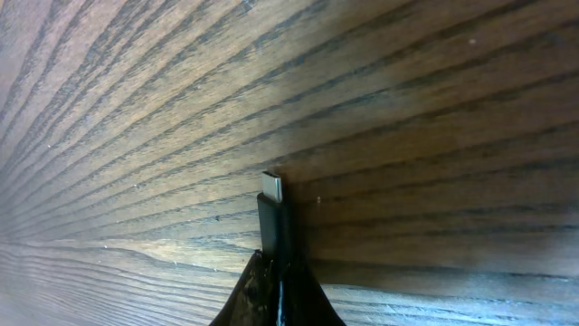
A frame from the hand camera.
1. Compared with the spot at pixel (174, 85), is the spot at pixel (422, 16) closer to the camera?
yep
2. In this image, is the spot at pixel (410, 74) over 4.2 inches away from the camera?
nope
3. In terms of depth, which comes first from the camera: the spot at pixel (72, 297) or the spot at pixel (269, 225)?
spot at pixel (269, 225)
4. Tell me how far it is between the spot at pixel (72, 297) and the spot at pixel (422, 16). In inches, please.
10.9
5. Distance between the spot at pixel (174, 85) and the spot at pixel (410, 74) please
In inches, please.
2.7
